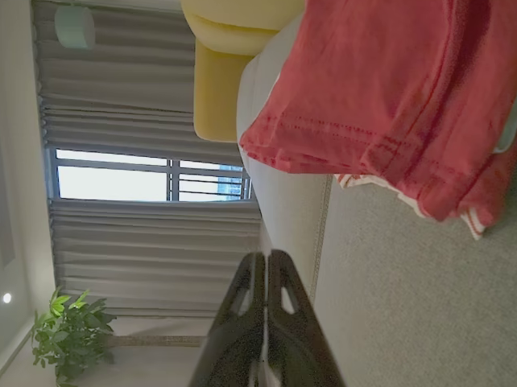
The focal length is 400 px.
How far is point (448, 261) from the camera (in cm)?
19.1
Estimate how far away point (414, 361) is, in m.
0.213
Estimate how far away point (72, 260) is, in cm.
396.0
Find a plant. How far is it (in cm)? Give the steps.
Position in the image: (70, 327)
Edge pixels: (34, 360), (104, 312)
Size in pixels = √((104 - 34)² + (360 - 312)²) = 85 px
Physical size ≈ 70.3 cm
Depth = focal length × physical size / size in pixels = 400 × 70.3 / 85 = 330.8 cm
